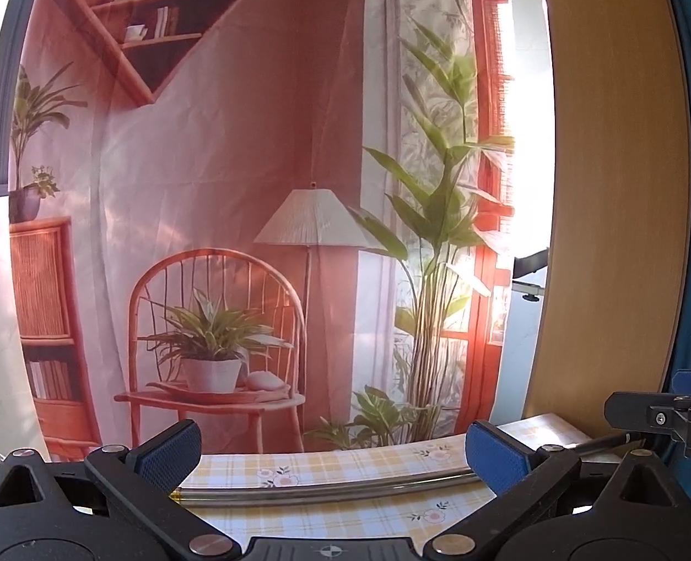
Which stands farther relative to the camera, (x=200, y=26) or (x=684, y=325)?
(x=200, y=26)

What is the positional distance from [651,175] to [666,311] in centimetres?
27.4

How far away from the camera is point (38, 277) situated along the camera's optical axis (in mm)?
782

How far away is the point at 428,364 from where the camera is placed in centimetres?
96.8

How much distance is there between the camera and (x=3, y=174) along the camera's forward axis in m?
0.873

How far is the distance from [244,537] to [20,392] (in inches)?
38.90

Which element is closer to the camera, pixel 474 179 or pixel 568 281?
pixel 568 281

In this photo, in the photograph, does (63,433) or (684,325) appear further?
(63,433)

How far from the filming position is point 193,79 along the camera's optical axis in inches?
30.63

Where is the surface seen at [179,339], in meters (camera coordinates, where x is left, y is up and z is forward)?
(0.373, -0.129, 0.872)

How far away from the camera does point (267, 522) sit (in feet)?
1.550

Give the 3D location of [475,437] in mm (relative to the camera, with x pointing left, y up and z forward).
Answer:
(-44, -51, 126)

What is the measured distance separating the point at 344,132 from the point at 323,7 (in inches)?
12.39

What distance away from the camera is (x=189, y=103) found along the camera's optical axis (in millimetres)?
787

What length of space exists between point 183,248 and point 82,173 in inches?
12.13

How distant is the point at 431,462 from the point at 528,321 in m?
0.757

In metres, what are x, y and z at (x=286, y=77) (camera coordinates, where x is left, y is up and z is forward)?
(0.121, 0.441, 0.809)

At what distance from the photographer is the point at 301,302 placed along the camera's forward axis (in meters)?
0.902

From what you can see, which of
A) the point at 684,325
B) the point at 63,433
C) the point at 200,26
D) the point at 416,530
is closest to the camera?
the point at 416,530

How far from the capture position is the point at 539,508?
67 mm

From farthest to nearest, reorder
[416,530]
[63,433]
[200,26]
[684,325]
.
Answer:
[63,433]
[200,26]
[684,325]
[416,530]

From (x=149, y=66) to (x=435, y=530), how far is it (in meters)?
1.027

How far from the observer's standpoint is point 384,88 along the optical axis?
846 mm
